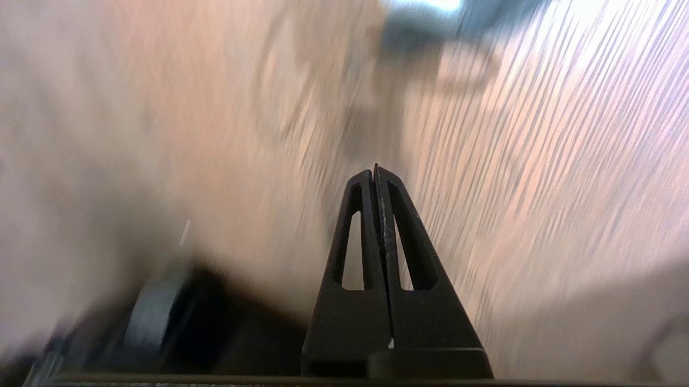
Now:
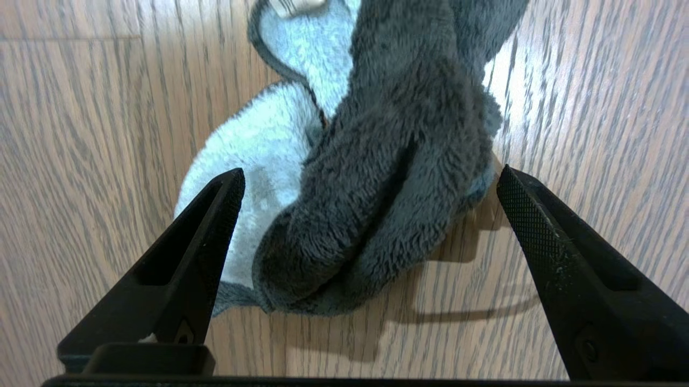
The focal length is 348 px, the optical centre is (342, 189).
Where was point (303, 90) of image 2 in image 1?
out of view
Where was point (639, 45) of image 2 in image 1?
out of view
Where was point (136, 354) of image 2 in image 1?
on the gripper
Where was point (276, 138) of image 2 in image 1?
out of view
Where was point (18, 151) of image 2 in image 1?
out of view
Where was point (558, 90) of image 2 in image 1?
out of view
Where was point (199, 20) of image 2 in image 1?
out of view
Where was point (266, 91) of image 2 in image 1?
out of view
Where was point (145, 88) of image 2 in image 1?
out of view
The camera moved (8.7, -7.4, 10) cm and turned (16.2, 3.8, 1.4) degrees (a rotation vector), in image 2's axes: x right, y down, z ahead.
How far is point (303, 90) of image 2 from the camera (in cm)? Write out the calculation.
In image 1: out of view, so can't triangulate
Estimated depth ≈ 15.3 cm
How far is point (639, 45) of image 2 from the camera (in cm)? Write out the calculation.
In image 1: out of view, so can't triangulate
Estimated depth ≈ 14.5 cm
